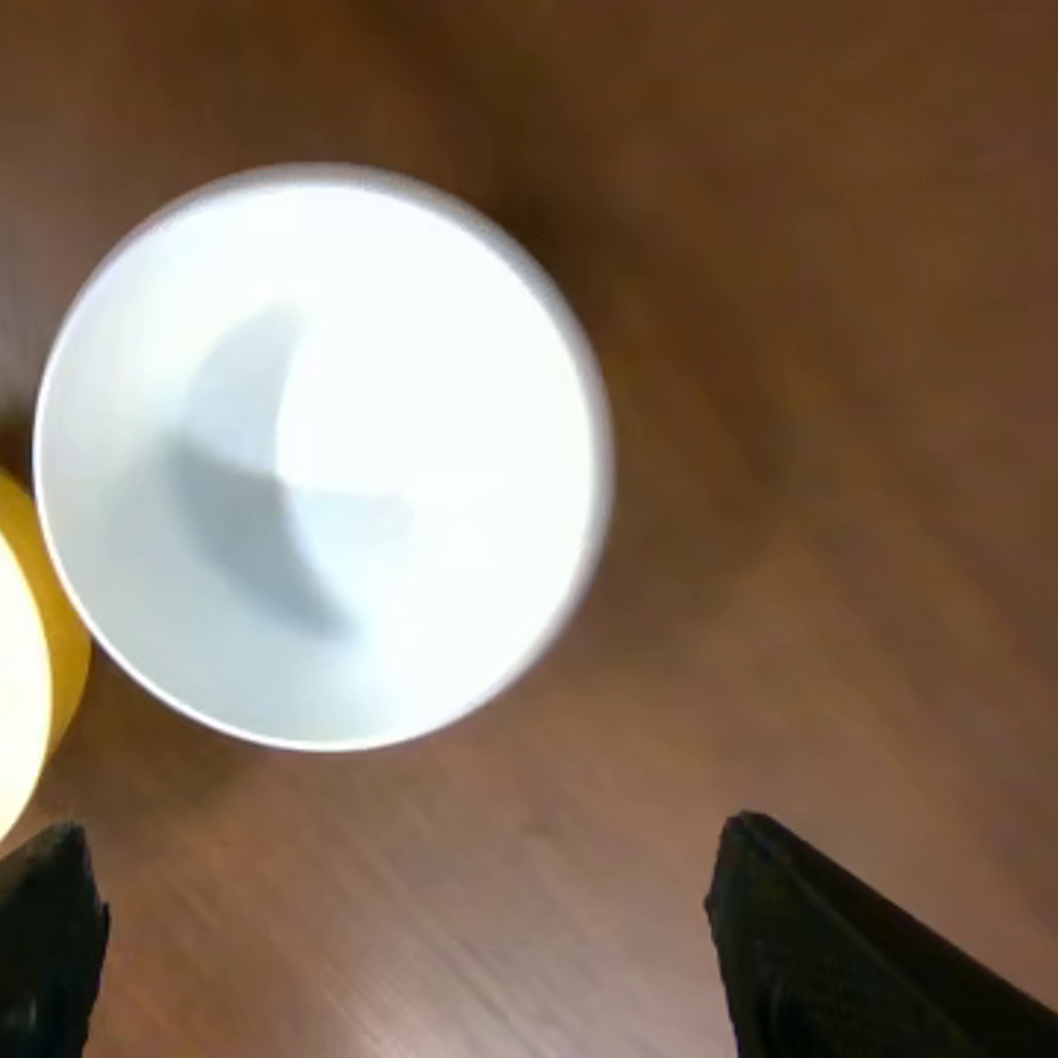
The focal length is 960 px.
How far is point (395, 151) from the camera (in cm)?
23.0
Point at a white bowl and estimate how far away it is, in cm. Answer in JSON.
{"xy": [327, 427], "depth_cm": 24.1}
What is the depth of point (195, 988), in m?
0.276
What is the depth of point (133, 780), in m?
0.267
